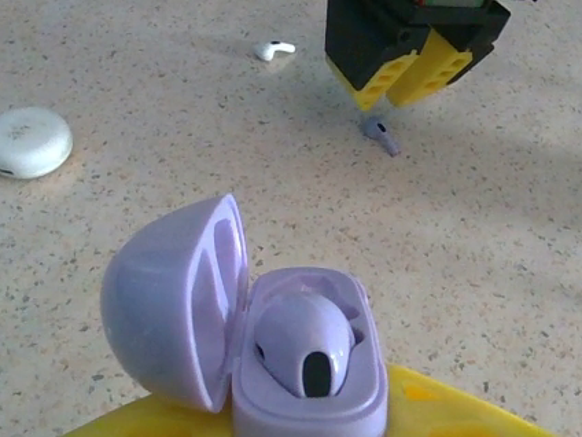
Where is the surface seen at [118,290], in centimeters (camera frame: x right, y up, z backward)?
(-2.1, -0.9, -6.5)

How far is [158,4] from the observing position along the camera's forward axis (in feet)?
1.42

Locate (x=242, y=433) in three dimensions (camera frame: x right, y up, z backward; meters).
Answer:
(-0.006, -0.025, -0.064)

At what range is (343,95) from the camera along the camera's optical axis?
0.38 metres

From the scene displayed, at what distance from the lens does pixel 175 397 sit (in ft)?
0.22

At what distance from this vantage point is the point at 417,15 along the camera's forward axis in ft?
0.82

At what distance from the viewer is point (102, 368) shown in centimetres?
25.1

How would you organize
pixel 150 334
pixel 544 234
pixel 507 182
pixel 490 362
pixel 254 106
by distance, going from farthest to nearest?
1. pixel 254 106
2. pixel 507 182
3. pixel 544 234
4. pixel 490 362
5. pixel 150 334

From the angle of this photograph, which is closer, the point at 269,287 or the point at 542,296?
the point at 269,287

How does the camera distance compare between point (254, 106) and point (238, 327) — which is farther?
point (254, 106)

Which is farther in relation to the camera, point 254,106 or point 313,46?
point 313,46

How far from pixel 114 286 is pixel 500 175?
0.33m

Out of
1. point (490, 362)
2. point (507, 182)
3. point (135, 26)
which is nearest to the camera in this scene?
point (490, 362)

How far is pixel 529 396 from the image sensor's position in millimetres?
259

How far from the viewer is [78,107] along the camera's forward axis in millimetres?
353

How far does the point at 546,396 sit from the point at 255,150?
0.21 meters

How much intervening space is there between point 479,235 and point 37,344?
246 millimetres

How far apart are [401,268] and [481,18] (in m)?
0.14

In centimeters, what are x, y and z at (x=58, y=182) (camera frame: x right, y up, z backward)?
(-13.7, 2.1, -31.5)

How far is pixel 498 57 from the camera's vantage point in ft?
1.41

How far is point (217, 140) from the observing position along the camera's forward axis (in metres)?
0.34

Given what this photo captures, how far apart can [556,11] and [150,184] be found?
0.41 metres

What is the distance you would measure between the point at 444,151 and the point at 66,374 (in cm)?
26.1
